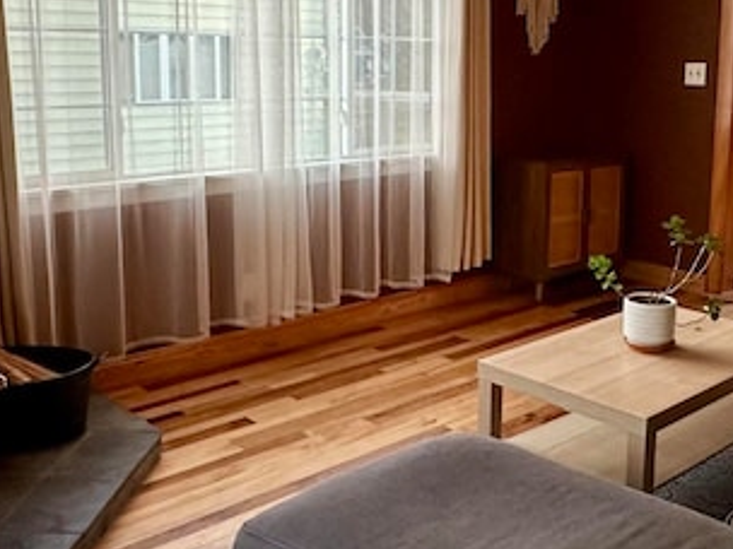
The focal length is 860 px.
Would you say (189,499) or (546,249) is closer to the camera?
(189,499)

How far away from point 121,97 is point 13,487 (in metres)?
1.48

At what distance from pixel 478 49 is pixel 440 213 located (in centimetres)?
89

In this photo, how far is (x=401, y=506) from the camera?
162cm

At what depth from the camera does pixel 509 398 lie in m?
3.49

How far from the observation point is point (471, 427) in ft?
10.6

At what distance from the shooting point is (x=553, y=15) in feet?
15.8

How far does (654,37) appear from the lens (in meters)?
4.79

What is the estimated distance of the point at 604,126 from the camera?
5.16 m

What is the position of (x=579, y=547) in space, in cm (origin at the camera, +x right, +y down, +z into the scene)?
(36, 45, 146)

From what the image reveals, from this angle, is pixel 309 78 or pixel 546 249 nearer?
pixel 309 78

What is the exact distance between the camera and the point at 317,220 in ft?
13.4

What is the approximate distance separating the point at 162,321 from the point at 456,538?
7.94 feet

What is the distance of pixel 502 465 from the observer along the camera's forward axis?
1772 mm

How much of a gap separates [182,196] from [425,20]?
5.04 feet

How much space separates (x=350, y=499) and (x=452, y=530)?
216 mm

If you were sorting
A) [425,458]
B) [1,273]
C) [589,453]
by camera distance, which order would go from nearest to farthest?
[425,458] < [589,453] < [1,273]

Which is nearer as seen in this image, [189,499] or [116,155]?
[189,499]

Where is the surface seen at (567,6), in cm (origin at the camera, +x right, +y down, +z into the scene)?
(121, -162, 494)

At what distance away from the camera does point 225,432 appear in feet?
10.5

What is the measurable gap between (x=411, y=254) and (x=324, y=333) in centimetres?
63

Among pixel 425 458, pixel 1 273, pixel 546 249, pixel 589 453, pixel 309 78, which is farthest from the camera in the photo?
pixel 546 249

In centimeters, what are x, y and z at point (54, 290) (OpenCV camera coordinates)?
(-117, 5, 337)
